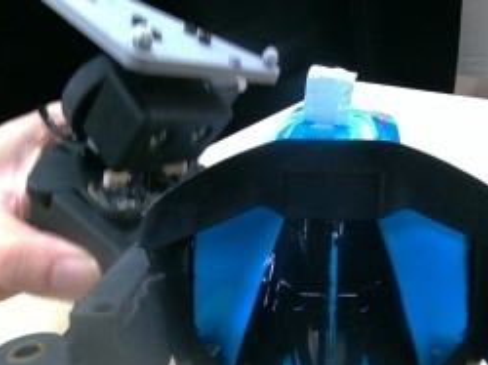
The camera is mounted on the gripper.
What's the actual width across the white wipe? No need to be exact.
0.04 m
